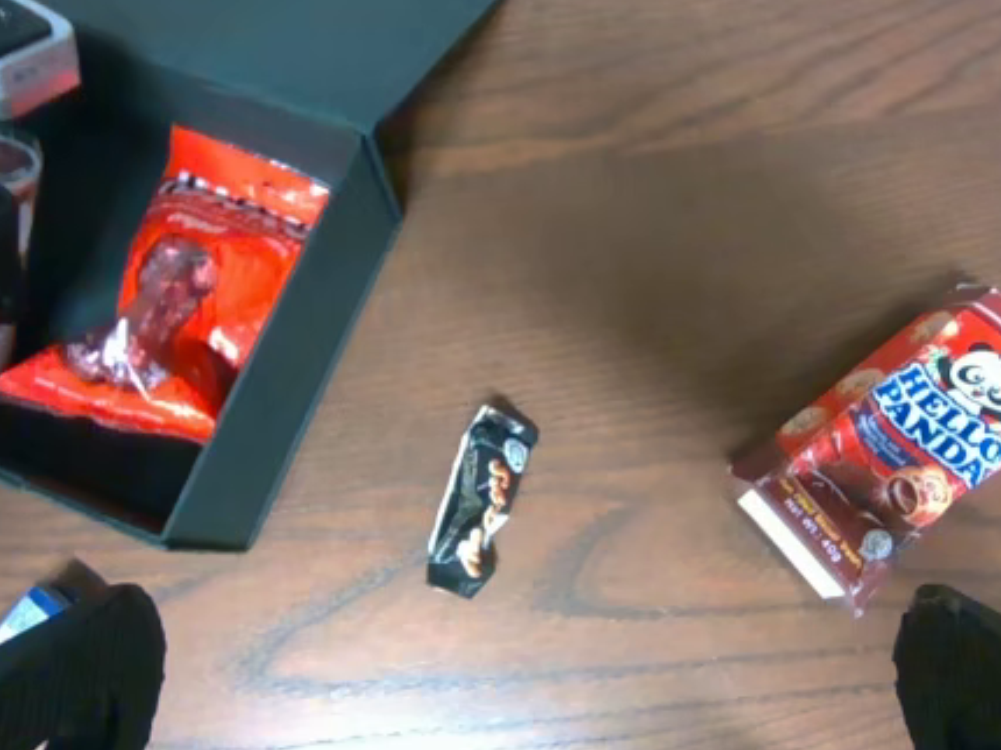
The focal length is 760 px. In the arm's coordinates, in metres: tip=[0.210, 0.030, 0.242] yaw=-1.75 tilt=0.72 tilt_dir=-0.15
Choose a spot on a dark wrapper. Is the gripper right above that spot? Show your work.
Dark wrapper: at (499, 441)
Where the gripper would land: (542, 611)
Error right in the image ~ -0.019 m
Error up in the image ~ 0.074 m
Image right, in the arm's axes = (cos(yaw), sin(yaw)) = (cos(-1.75), sin(-1.75)) = (-0.178, -0.984)
Image up, in the arm's axes = (-sin(yaw), cos(yaw)) = (0.984, -0.178)
Move = error right * image right + error up * image up = -0.019 * (-0.178, -0.984) + 0.074 * (0.984, -0.178) = (0.076, 0.006) m
New position = tip + move = (0.210, 0.030) + (0.076, 0.006) = (0.286, 0.036) m
Length of the move = sqrt(0.076**2 + 0.006**2) = 0.076 m
Lined up (within 0.02 m)? 0.076 >= 0.02, so no
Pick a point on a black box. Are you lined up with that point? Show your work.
Black box: at (257, 47)
Where the gripper would land: (542, 611)
Error right in the image ~ -0.123 m
Error up in the image ~ 0.233 m
Image right, in the arm's axes = (cos(yaw), sin(yaw)) = (cos(-1.75), sin(-1.75)) = (-0.178, -0.984)
Image up, in the arm's axes = (-sin(yaw), cos(yaw)) = (0.984, -0.178)
Move = error right * image right + error up * image up = -0.123 * (-0.178, -0.984) + 0.233 * (0.984, -0.178) = (0.251, 0.080) m
New position = tip + move = (0.210, 0.030) + (0.251, 0.080) = (0.461, 0.110) m
Length of the move = sqrt(0.251**2 + 0.080**2) = 0.263 m
Lined up (within 0.02 m)? 0.263 >= 0.02, so no
